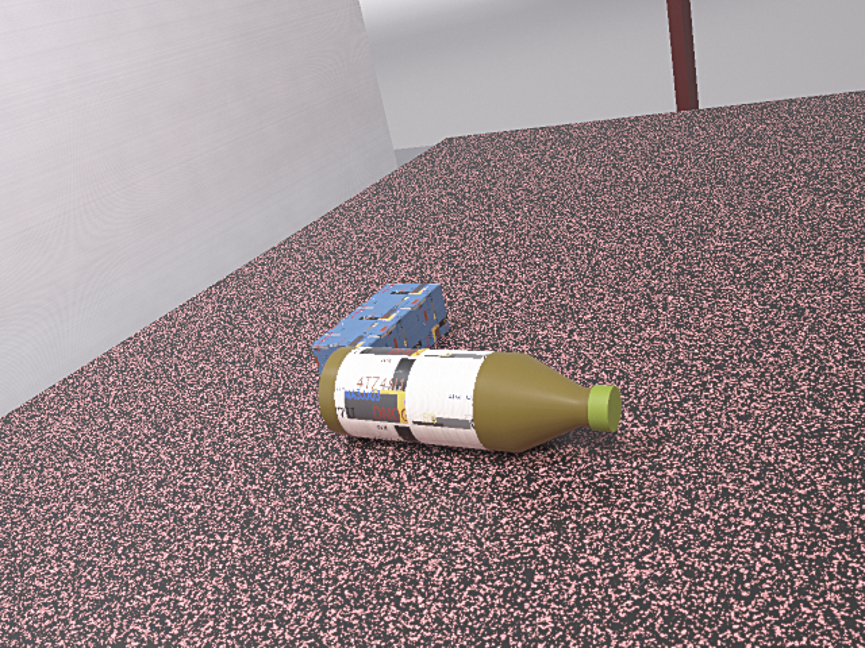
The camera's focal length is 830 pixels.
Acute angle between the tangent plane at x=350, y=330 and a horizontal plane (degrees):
0
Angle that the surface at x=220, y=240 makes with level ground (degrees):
90
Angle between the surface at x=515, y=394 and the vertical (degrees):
37
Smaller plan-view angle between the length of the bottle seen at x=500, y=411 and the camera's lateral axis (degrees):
28
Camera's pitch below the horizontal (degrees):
23
